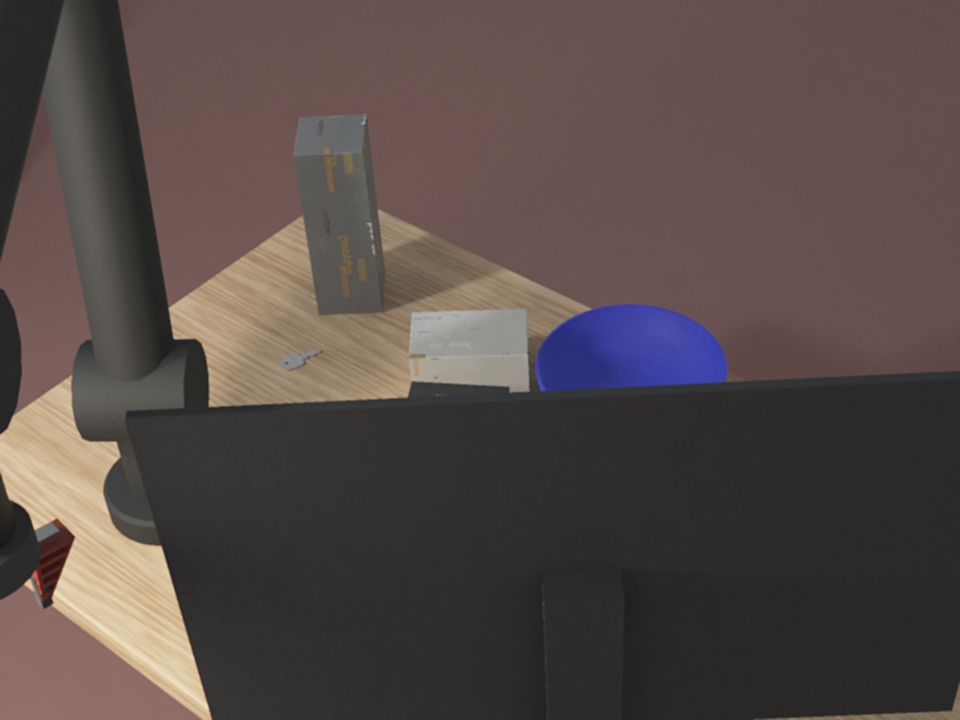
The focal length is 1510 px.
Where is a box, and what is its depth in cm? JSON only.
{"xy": [340, 213], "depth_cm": 161.1}
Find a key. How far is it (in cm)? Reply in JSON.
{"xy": [297, 360], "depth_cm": 164.6}
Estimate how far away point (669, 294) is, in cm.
270.1
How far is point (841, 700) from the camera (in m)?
1.153
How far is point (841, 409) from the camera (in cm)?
94.7
